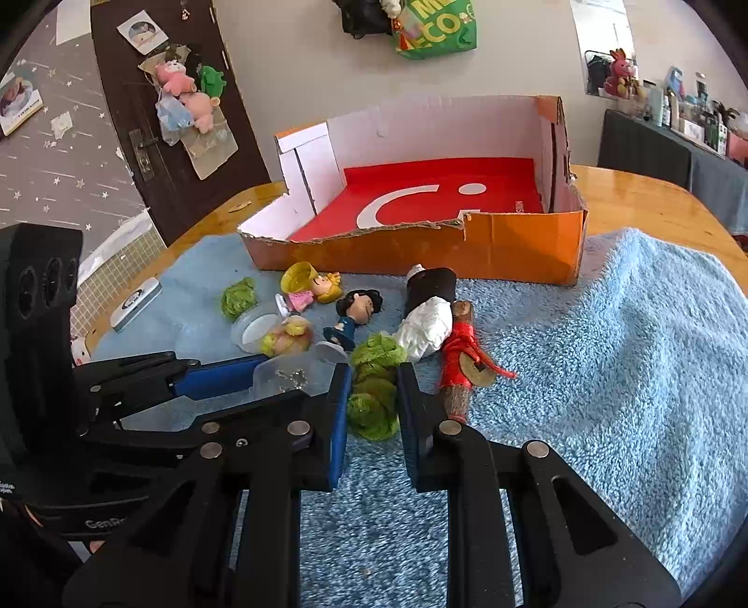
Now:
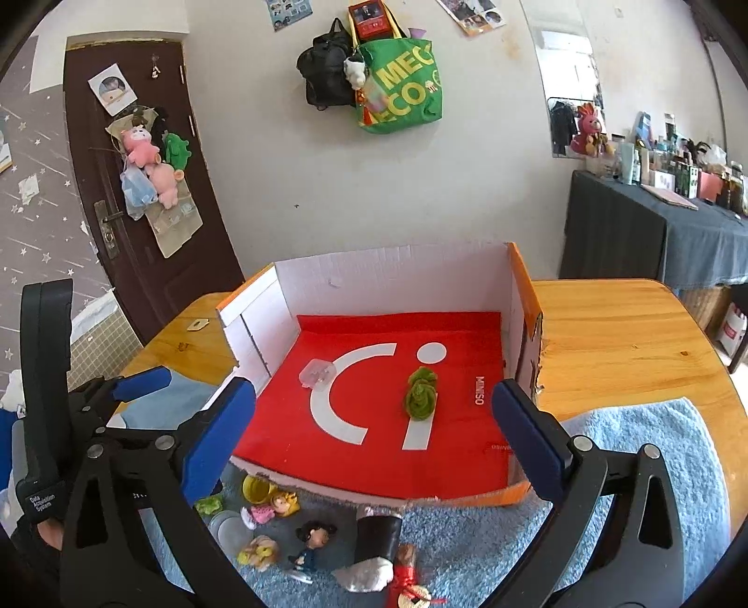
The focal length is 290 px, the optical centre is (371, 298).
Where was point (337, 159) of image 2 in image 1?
[374, 82]
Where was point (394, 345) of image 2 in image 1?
[436, 185]
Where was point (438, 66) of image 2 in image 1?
[471, 2]
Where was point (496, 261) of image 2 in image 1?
[526, 111]
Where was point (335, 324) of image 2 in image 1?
[380, 173]
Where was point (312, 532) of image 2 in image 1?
[356, 296]
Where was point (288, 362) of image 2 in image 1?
[334, 205]
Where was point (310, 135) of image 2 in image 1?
[347, 61]
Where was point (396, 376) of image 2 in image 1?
[440, 204]
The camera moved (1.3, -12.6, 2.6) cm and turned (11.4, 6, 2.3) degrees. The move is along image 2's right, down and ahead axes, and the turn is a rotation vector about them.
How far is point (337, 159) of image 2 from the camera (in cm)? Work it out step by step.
Same point in image 1: (374, 82)
Lens distortion: too large to triangulate
Estimated depth ≈ 119.9 cm
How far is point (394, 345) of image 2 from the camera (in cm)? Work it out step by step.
Same point in image 1: (436, 185)
Lens distortion: too large to triangulate
Estimated depth ≈ 33.2 cm
